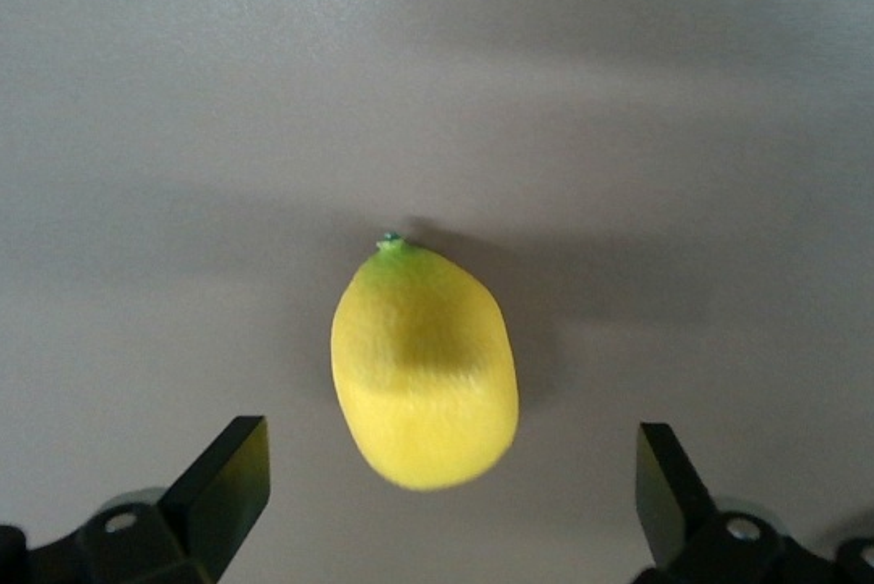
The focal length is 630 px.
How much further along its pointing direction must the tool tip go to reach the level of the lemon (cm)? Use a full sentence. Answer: In the gripper's forward direction, the gap from the tips to the lemon measures 3 cm.
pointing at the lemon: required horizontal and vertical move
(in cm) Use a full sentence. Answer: To point right at the lemon, I need to shift 1 cm left and 1 cm up.
